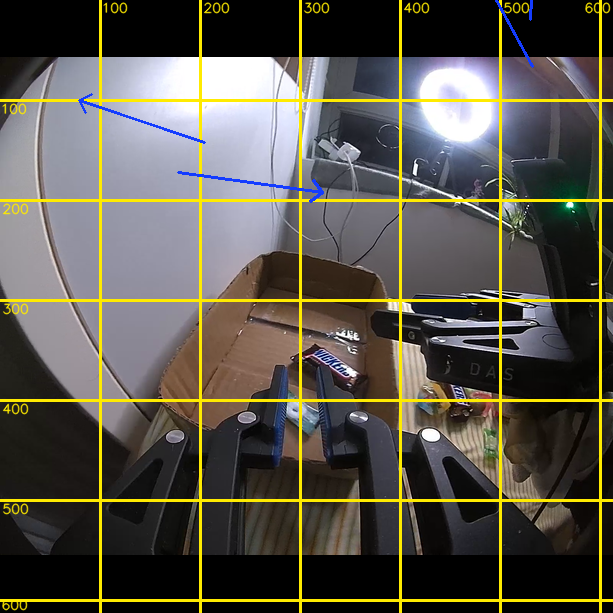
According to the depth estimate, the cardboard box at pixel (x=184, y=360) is 175 millimeters from the camera.
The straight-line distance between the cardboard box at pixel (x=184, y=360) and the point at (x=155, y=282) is 74 millimeters.
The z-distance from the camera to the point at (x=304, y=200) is 605 millimeters.
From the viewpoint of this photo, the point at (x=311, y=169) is 553 millimeters away.
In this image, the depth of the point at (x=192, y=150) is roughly 166 millimeters.
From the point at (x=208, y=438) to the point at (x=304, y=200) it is 645 millimeters.
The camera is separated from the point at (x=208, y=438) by 65 millimeters.
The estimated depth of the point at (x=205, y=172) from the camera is 203 millimeters.
